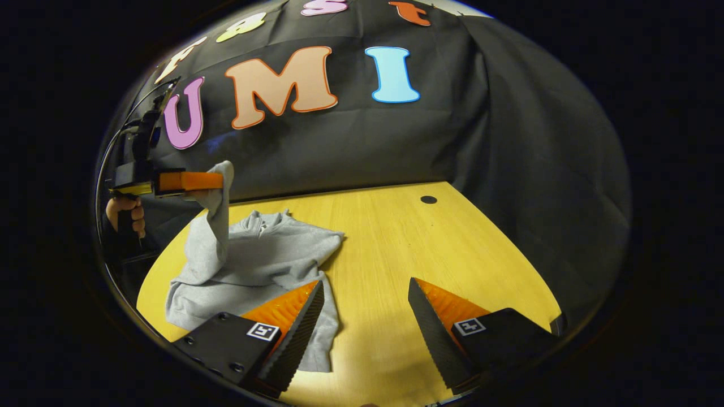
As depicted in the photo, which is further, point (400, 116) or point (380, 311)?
point (400, 116)

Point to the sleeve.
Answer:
(212, 237)

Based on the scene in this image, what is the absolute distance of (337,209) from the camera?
577 mm

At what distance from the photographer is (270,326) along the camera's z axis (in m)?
0.065

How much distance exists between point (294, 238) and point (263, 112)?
47.4cm

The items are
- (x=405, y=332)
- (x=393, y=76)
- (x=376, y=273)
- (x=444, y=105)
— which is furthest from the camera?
(x=444, y=105)

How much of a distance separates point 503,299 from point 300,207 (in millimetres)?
651

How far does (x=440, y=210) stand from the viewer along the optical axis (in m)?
0.519

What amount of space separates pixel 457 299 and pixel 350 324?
211 millimetres

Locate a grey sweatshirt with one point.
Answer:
(266,255)

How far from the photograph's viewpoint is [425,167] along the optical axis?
651 millimetres

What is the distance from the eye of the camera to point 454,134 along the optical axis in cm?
58.2

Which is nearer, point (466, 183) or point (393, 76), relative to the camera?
point (393, 76)

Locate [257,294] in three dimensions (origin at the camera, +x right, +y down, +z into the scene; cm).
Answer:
(-21.0, 19.6, 27.9)

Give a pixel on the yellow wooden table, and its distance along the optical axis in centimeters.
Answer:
(396, 249), 39.0 centimeters

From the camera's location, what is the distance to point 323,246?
0.383 metres

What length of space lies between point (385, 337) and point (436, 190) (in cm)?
58.0

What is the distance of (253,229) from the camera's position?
47.0 centimetres

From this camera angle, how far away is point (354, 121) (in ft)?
1.765

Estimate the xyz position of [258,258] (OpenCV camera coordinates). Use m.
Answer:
(-0.244, 0.133, 0.361)
